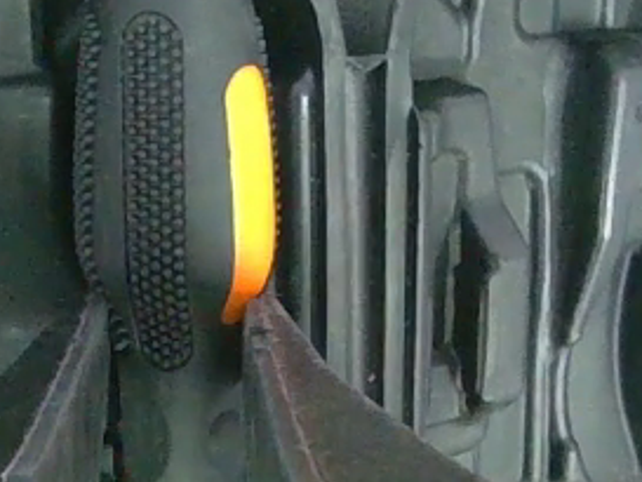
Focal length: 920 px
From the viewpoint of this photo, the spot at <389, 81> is 5.9 inches away.
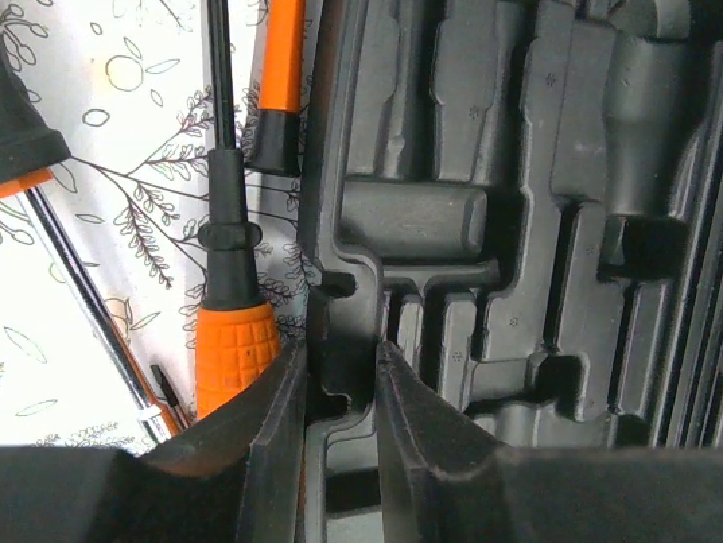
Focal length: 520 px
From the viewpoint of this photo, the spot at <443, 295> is 6.1 inches away.
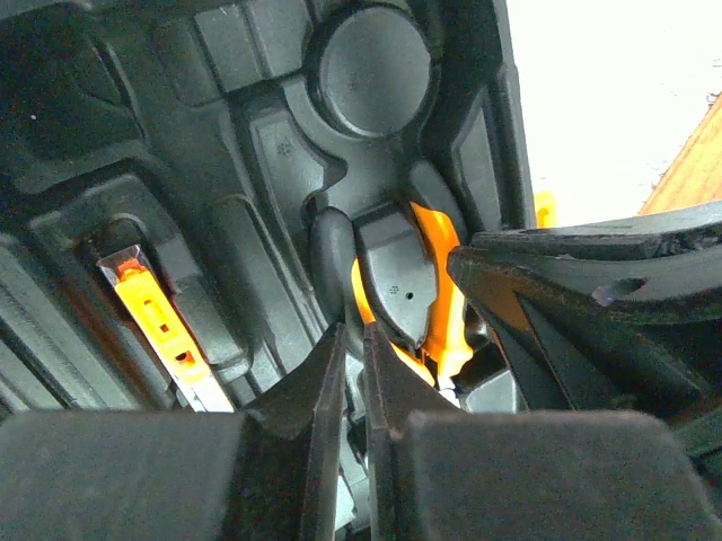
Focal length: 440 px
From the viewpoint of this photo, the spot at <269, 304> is 6.1 inches away.
